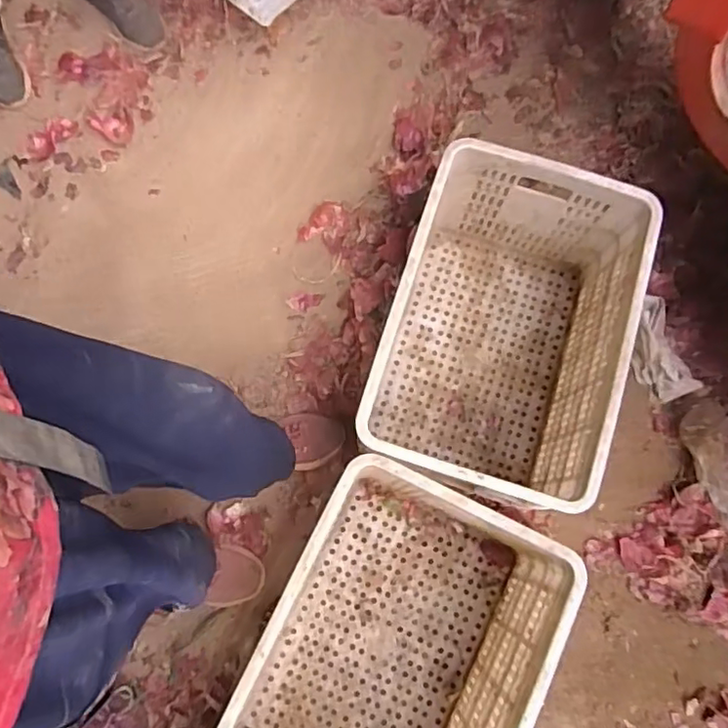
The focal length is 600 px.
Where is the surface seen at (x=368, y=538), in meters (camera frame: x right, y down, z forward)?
(0.006, 0.313, 1.067)

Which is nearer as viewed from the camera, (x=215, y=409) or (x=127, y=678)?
(x=215, y=409)

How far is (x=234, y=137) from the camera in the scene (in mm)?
1283

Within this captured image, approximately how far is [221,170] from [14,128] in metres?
0.440

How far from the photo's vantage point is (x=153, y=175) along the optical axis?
1.263 m

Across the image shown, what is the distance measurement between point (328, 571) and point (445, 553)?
0.691 ft

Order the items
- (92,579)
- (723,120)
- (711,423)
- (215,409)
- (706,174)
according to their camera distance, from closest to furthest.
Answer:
1. (92,579)
2. (215,409)
3. (723,120)
4. (711,423)
5. (706,174)

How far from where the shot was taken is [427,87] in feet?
4.271

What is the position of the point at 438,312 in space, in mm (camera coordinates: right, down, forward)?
(145, -99, 1189)

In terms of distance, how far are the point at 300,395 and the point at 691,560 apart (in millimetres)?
754

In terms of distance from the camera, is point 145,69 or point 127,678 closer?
point 127,678

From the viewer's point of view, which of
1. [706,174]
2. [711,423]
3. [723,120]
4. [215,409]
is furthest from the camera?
[706,174]

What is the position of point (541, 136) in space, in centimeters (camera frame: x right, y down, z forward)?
(36.4, -46.9, 126.9)

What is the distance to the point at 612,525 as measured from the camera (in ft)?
3.573

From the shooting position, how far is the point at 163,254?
1218mm

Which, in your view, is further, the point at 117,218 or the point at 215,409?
the point at 117,218

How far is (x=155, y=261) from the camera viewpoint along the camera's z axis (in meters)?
1.214

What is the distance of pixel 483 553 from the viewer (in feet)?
3.488

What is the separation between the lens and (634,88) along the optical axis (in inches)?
50.51

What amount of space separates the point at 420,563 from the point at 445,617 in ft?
0.325

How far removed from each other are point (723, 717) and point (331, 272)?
1.034m

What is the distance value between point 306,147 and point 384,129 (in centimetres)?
16.6

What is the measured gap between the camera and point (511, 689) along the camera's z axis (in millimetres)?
836
